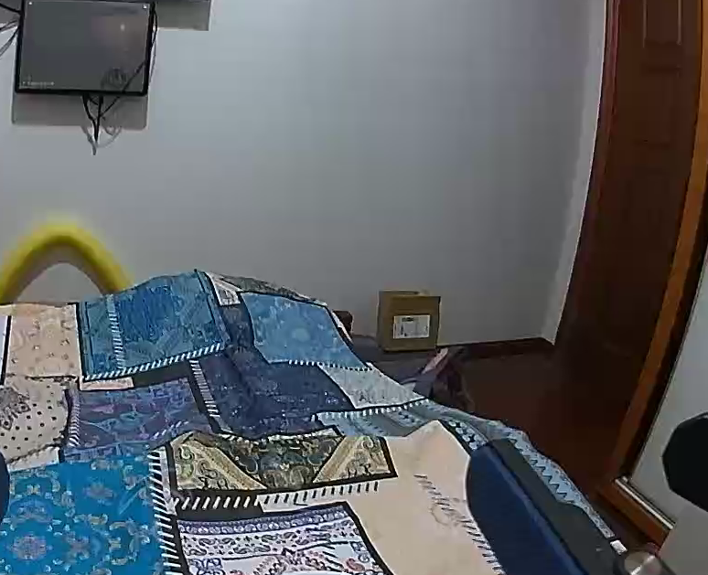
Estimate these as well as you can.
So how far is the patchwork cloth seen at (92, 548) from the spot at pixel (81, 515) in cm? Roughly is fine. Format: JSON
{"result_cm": 4}

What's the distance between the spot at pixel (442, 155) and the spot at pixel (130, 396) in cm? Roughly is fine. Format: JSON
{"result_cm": 160}

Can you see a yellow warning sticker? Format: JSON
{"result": false}

